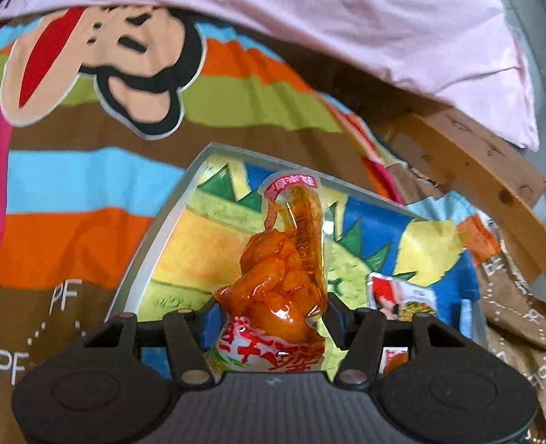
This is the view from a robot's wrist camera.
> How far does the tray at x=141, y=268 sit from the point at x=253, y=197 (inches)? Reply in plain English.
It's about 5.9 inches.
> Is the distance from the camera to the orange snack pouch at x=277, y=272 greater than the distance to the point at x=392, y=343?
Yes.
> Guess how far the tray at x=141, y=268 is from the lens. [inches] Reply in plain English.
7.4 inches.
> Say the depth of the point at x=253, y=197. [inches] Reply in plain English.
I'd say 11.8 inches.
